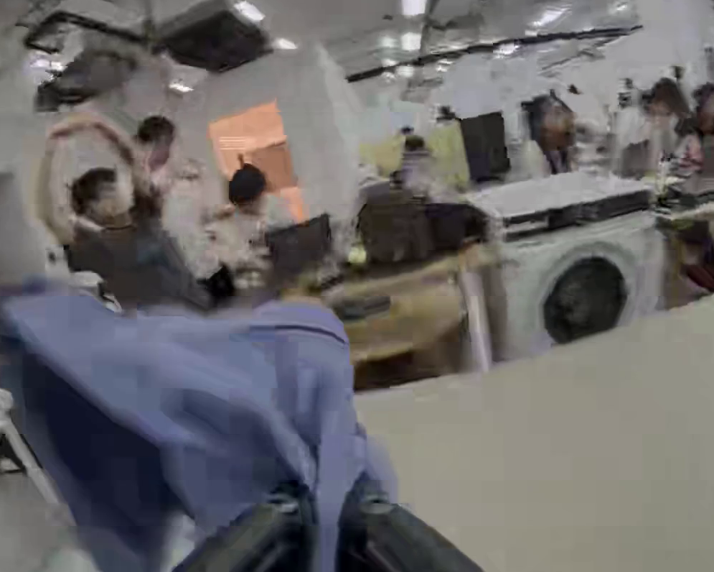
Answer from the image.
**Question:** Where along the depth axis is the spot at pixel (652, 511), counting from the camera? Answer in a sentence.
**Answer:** I'd say 38cm.

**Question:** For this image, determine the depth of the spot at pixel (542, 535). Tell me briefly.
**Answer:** Somewhere near 40cm.

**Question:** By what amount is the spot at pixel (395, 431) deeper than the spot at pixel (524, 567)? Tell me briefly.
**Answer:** Estimated 26cm.

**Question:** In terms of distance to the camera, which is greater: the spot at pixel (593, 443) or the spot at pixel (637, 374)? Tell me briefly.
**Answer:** Looks like the spot at pixel (637, 374).

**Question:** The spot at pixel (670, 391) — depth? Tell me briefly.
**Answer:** Approximately 55cm.

